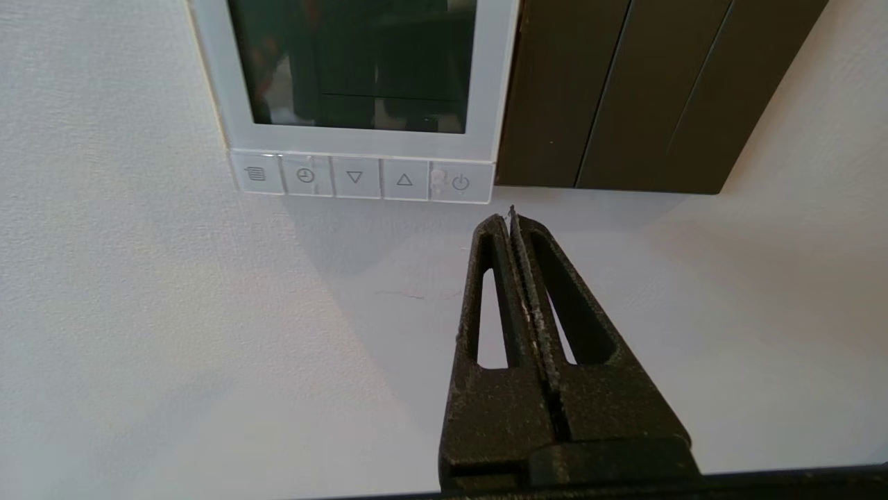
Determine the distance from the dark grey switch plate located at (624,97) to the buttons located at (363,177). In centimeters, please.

I'd say 8.5 centimeters.

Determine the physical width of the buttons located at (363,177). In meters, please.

Around 0.015 meters across.

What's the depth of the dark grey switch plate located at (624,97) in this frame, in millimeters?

Close to 138 millimeters.

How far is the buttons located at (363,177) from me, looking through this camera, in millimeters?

About 145 millimeters from the camera.

